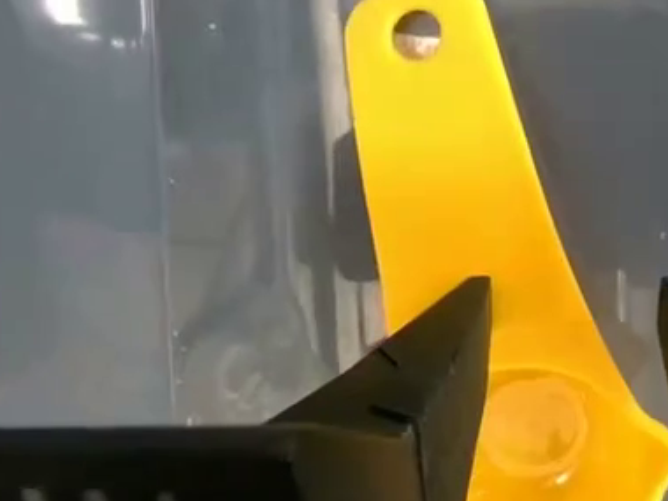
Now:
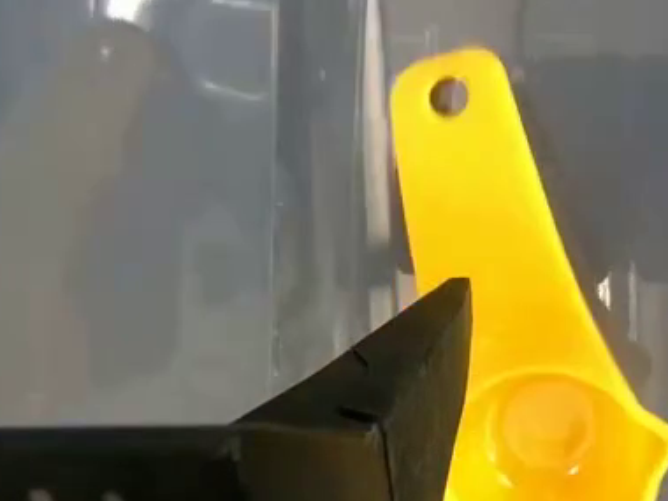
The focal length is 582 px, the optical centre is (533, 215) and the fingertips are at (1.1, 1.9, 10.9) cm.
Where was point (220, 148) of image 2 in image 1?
[85, 106]
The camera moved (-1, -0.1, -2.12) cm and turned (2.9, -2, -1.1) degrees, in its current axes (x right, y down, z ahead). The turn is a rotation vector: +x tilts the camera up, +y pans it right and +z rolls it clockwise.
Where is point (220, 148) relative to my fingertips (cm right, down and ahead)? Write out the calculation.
Same point in image 1: (85, 106)
Lens distortion: small
With the camera's turn undone = (85, 106) rotated by (-2.9, 2, 1.1) degrees = (122, 131)
Disparity in x = 122 - 220 = -98 px
Pixels from centre = 122 - 533 = -411 px
Depth = (focal length * move right - pixels from centre * move ahead) / disparity = (582 * (-1) - (-411) * (-2.12)) / (-98) = (-582 - 871.32) / (-98) = -1453.32 / (-98) = 14.8 cm
Right of the camera = (x - centre x) * depth / focal length = (220 - 533) * 14.8 / 582 = -8.0 cm
Down from the camera = (y - centre y) * depth / focal length = (148 - 215) * 14.8 / 582 = -1.7 cm
From the fingertips = (right, down, depth) - fingertips = (-8.0, -1.7, 14.8) - (1.1, 1.9, 10.9) = (-9.1, -3.6, 3.9) cm
Between the fingers? no
